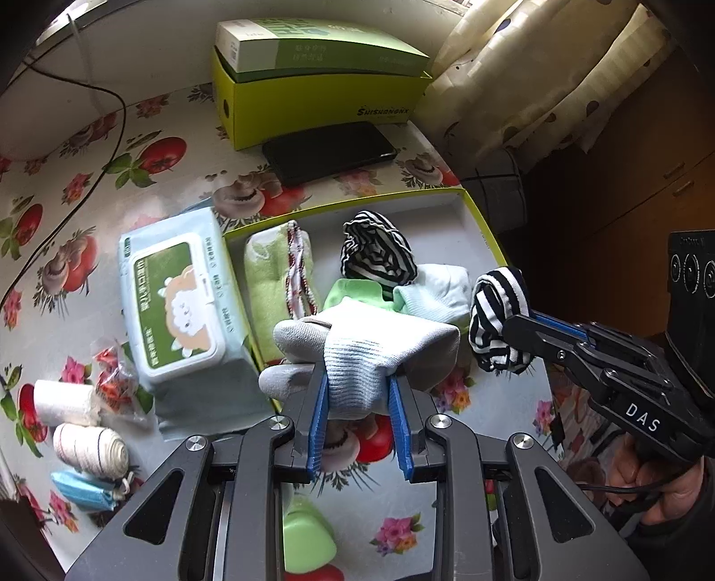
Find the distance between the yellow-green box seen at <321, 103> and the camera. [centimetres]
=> approximately 26.4 cm
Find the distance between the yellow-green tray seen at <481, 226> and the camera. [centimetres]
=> approximately 30.2 cm
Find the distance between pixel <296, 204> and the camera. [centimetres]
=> approximately 27.0 cm
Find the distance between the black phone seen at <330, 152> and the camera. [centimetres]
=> approximately 29.4 cm
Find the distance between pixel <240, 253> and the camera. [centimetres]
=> approximately 21.7 cm
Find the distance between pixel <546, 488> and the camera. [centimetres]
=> approximately 4.7 cm
